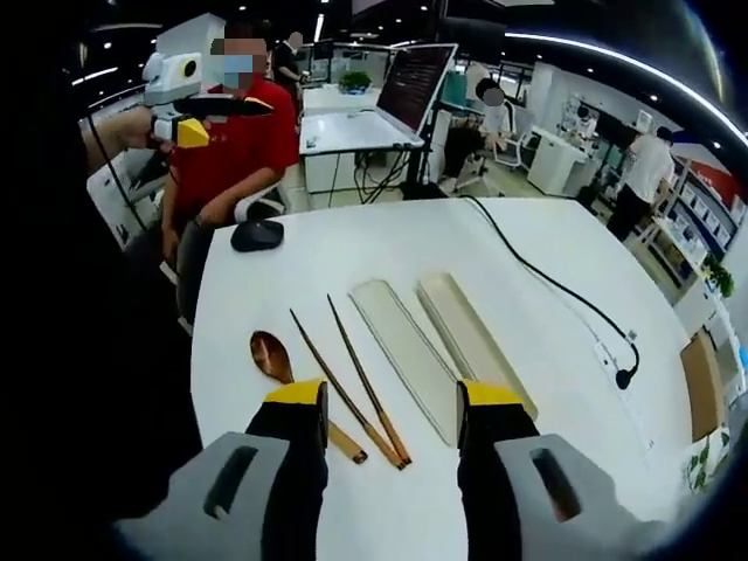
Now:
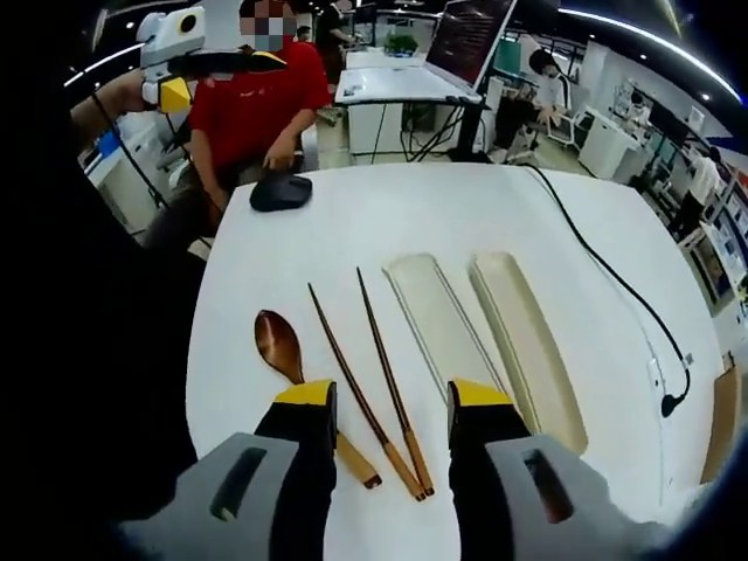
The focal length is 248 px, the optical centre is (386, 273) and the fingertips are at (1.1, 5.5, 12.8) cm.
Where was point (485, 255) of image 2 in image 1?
[428, 276]
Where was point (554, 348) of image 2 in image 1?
[494, 345]
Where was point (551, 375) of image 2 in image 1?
[495, 366]
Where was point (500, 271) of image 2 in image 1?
[441, 288]
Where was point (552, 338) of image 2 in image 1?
[491, 337]
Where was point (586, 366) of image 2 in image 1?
[528, 357]
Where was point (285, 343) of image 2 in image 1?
[277, 355]
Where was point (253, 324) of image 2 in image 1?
[248, 342]
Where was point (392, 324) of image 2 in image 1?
[359, 334]
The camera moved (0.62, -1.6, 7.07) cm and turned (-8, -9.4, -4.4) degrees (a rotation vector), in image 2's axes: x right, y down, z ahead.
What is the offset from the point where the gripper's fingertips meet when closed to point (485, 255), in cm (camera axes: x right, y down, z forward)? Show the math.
In image 1: (428, 276)
Lens distortion: too large to triangulate
Depth by eye ≈ 26.2 cm
Right of the camera ≈ 11.1 cm
Down from the camera ≈ -2.1 cm
From the fingertips = (right, down, depth) − fingertips = (11.1, -2.1, 26.2) − (1.1, 5.5, 12.8) = (10.0, -7.6, 13.4) cm
Would the fingertips close on that exact spot? no
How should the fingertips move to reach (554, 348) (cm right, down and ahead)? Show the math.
In image 1: (494, 345)
Lens distortion: too large to triangulate
Depth by eye ≈ 19.2 cm
Right of the camera ≈ 16.3 cm
Down from the camera ≈ 7.3 cm
From the fingertips = (right, down, depth) − fingertips = (16.3, 7.3, 19.2) − (1.1, 5.5, 12.8) = (15.2, 1.8, 6.4) cm
Would the fingertips close on that exact spot? no
